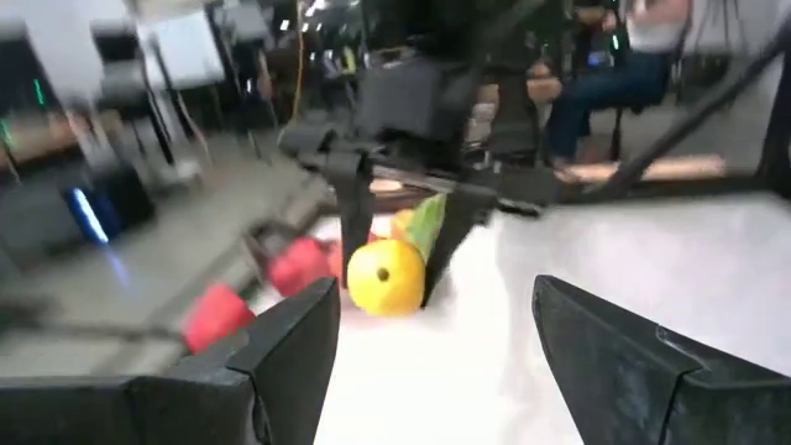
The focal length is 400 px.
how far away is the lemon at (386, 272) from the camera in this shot About 24.1 centimetres.
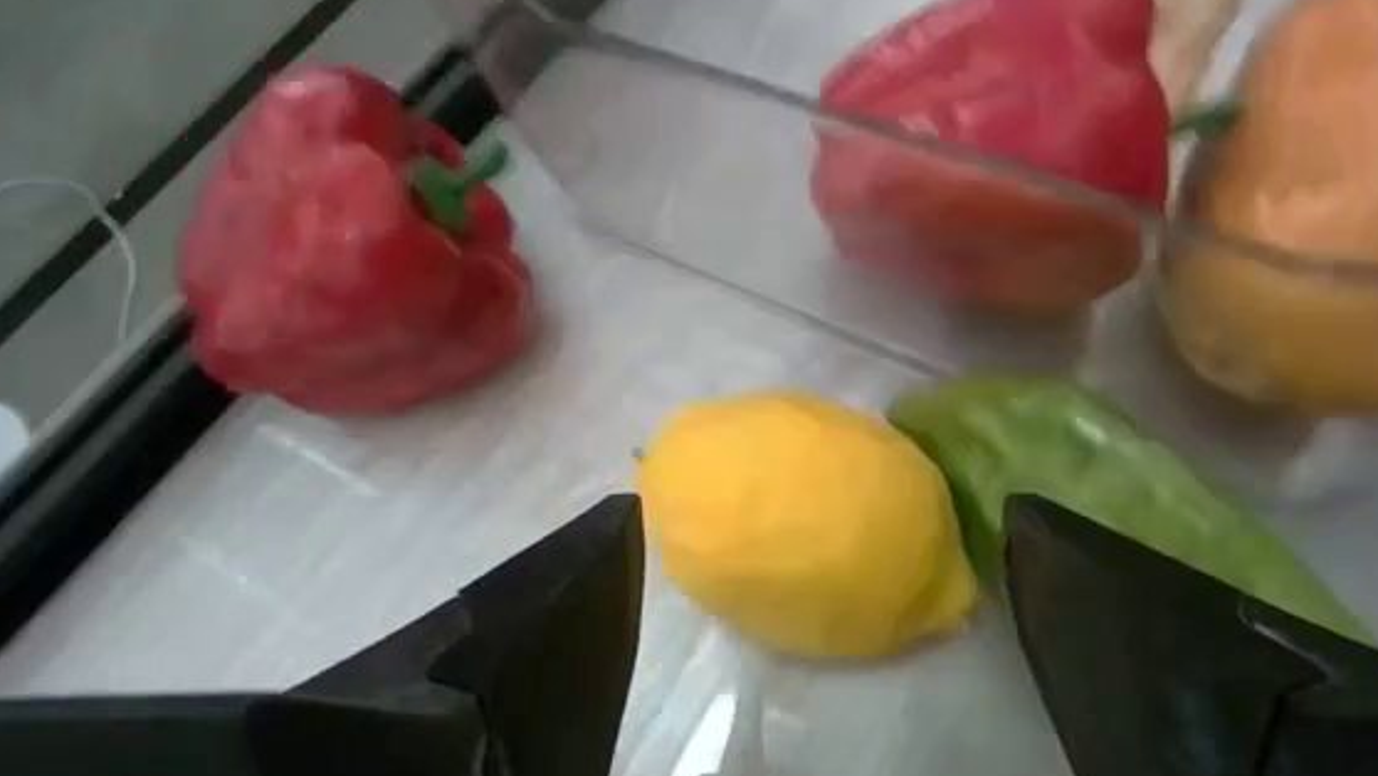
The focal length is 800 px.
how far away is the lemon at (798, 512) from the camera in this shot About 14.5 centimetres.
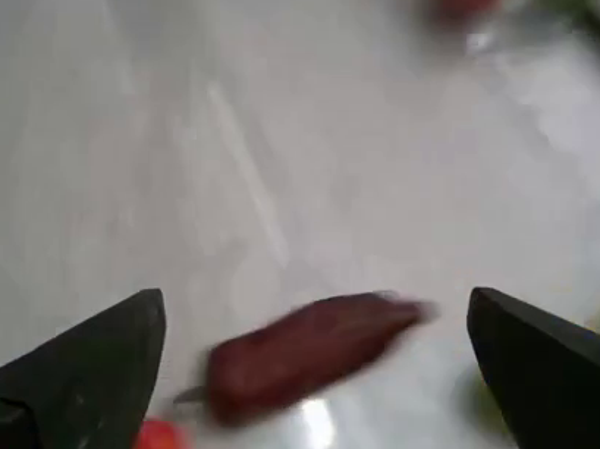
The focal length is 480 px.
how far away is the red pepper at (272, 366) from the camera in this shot About 22.0 centimetres.
